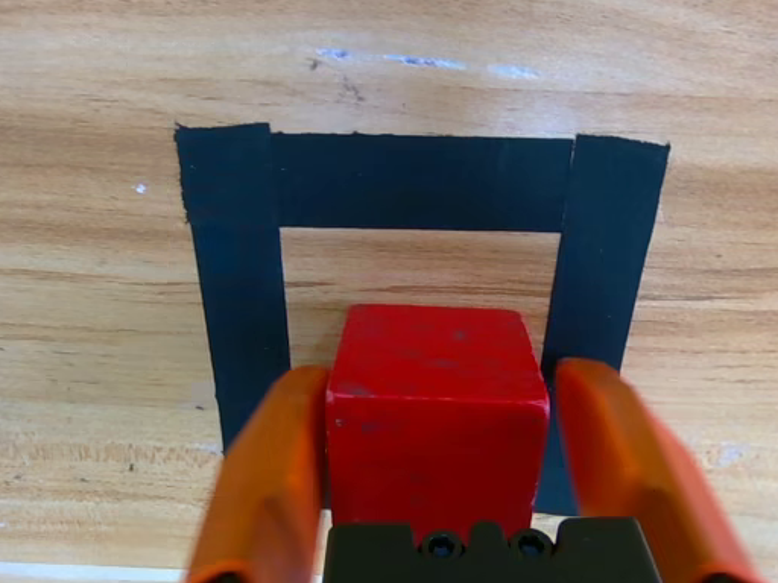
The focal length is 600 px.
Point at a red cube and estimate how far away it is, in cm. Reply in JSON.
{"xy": [438, 407], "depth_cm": 10.4}
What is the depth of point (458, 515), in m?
0.114
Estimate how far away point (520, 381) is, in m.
0.109
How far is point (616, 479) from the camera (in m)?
0.103
